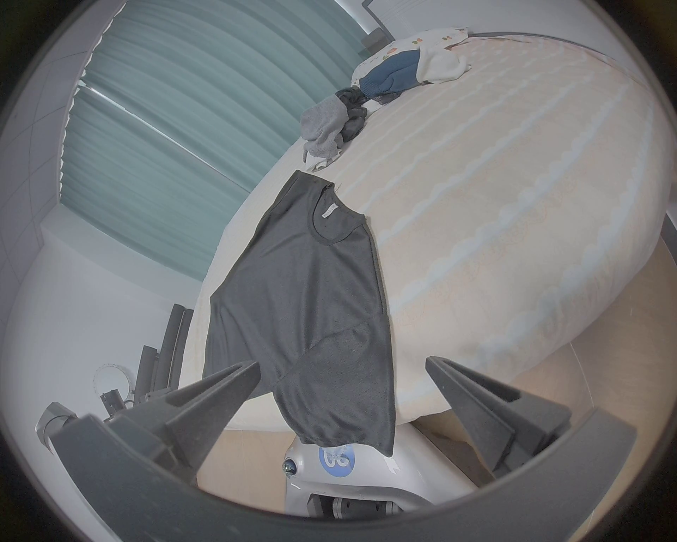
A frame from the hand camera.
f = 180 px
How much more distant from the viewpoint is point (326, 222) than point (359, 323)? Reply in plain English.
About 12.7 centimetres further away.
Give the depth of point (255, 139) relative to the camera. Reply in plain English.
I'd say 124.7 centimetres.
Do you think point (365, 175) or point (412, 380) is closer to the camera? Reply in plain English.
Point (412, 380), it seems.
Could you tell me how far apart point (255, 139) and point (385, 190) really are? Reply in plain English.
Straight line: 159.8 centimetres.
Depth of point (385, 190) minus depth of point (441, 285)? Reply in plain English.
Depth difference is 9.8 centimetres.
